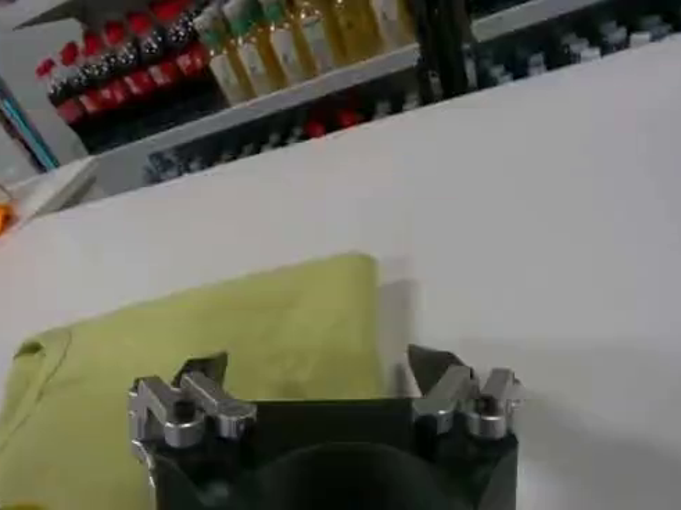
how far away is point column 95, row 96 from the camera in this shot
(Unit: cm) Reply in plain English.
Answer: I'd say 105.8 centimetres.
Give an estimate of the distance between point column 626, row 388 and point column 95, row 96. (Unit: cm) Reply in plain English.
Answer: I'd say 119.5 centimetres.
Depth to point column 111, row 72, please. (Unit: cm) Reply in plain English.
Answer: Its depth is about 102.9 centimetres.
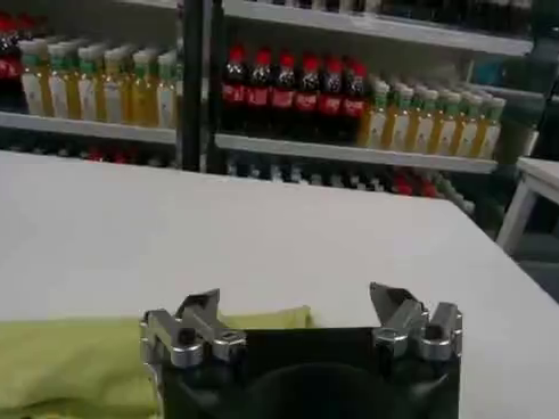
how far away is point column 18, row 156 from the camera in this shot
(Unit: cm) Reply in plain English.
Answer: I'd say 61.5 centimetres.
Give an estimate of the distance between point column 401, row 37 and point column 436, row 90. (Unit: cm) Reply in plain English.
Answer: I'd say 21.3 centimetres.
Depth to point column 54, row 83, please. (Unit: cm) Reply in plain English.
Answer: Its depth is about 106.7 centimetres.
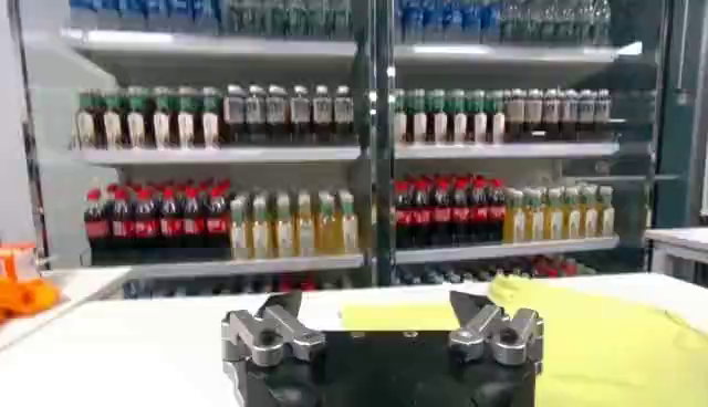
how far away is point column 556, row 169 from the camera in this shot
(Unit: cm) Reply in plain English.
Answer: I'd say 171.3 centimetres.
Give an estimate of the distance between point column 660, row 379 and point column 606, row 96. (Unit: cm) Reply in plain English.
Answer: I'd say 127.8 centimetres.
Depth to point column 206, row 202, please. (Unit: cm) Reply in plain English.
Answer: Its depth is about 117.8 centimetres.
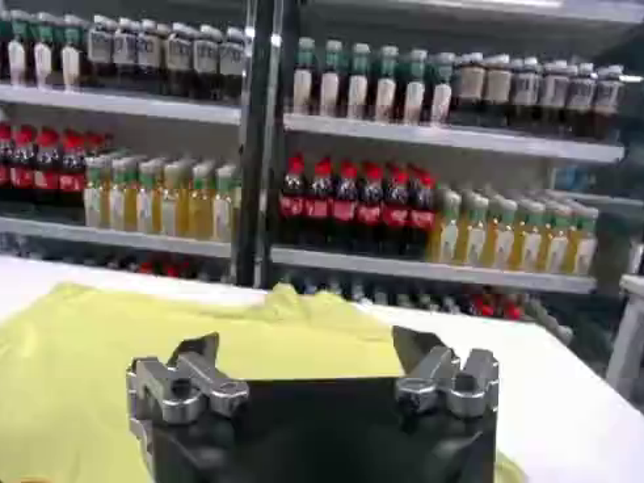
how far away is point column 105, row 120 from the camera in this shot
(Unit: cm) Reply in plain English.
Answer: I'd say 142.0 centimetres.
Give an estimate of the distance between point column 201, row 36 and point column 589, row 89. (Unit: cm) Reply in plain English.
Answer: I'd say 102.8 centimetres.
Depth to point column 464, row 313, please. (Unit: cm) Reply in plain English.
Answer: Its depth is about 129.5 centimetres.
